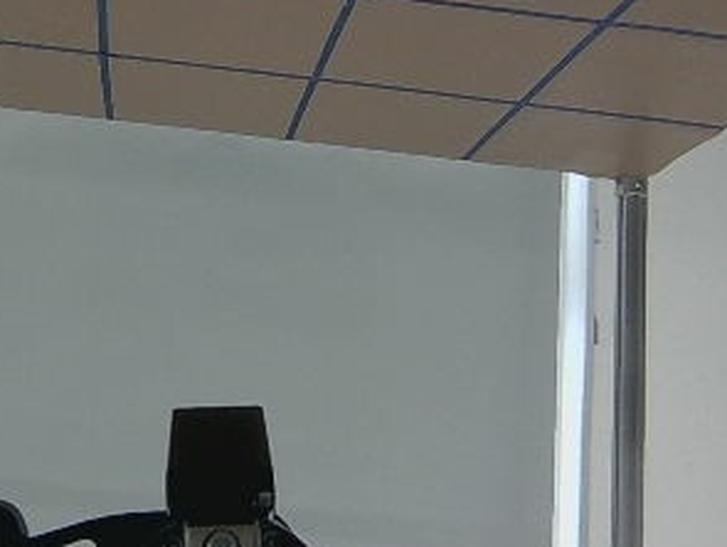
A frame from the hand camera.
From the look of it, the spot at pixel <627, 277> is 1.59 m from the camera.
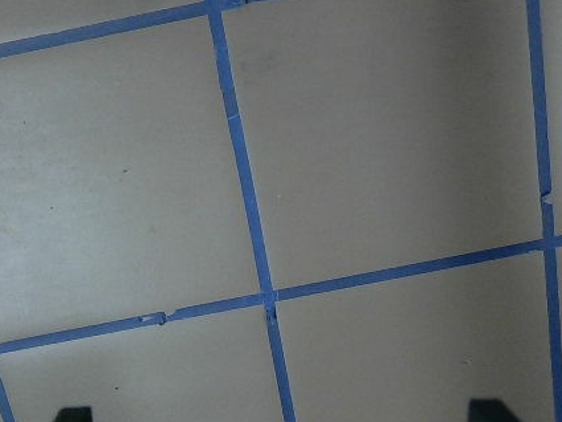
From the look of it, the spot at pixel <359, 138> is 0.50 m from the camera.
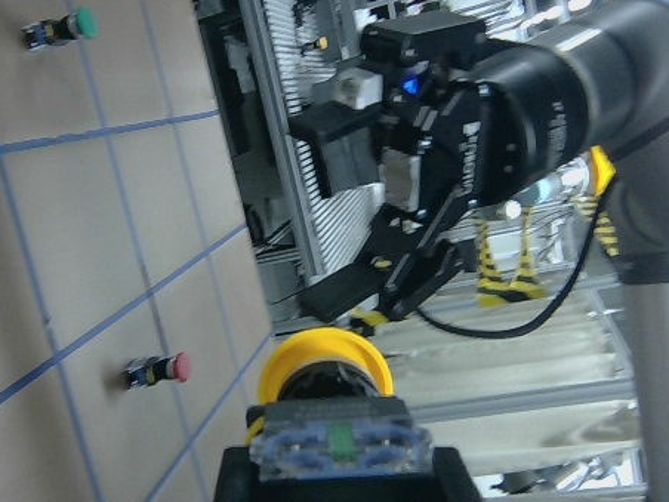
From the look of it, the spot at pixel <400, 456> is 0.14 m from the camera.
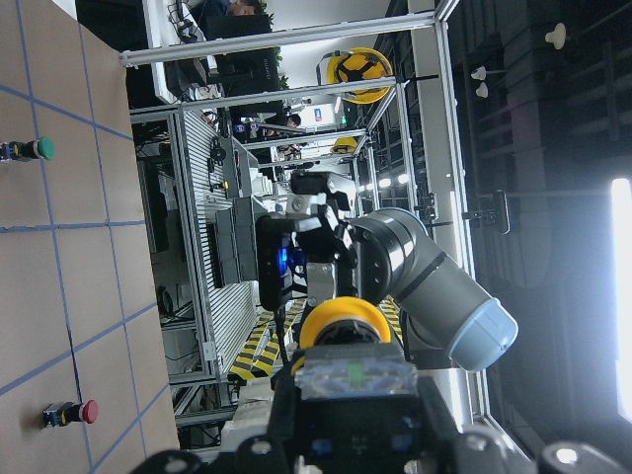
From the look of it, the spot at pixel <204, 298> is 2.00 m from the camera.
